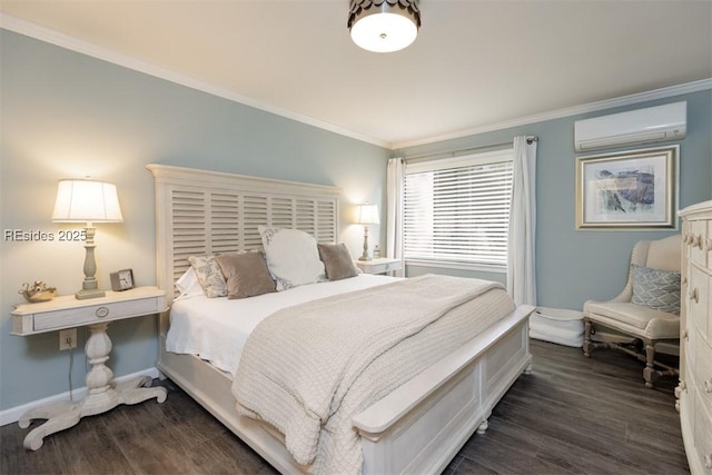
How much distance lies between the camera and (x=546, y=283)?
3.75 m

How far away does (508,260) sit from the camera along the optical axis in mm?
3938

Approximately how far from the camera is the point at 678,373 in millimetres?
2383

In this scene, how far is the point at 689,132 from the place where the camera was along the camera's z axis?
9.81 ft

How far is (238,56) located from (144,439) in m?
2.57

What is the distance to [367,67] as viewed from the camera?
8.60 ft

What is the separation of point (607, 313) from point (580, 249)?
0.92 m

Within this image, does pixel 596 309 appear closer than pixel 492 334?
No

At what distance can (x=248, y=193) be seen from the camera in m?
3.15

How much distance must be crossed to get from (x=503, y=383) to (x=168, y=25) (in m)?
3.19

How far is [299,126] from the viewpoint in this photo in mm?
3725

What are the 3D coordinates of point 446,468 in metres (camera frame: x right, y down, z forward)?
(0.45, 1.16, 1.66)

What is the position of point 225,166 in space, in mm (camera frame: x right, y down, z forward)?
(-1214, -661, 3088)

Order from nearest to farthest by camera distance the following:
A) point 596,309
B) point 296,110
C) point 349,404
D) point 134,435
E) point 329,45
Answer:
point 349,404 < point 134,435 < point 329,45 < point 596,309 < point 296,110

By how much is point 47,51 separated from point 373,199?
11.6 feet

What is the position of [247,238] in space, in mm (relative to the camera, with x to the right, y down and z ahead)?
(-1031, 11, 3162)

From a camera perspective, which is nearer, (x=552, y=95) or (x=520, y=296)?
(x=552, y=95)

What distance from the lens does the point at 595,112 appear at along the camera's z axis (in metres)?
3.41

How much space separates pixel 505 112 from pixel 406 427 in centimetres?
348

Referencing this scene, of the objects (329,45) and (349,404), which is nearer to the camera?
(349,404)

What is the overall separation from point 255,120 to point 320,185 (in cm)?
102

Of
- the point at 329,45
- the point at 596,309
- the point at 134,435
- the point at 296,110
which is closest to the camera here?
the point at 134,435

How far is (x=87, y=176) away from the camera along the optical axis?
7.61 ft
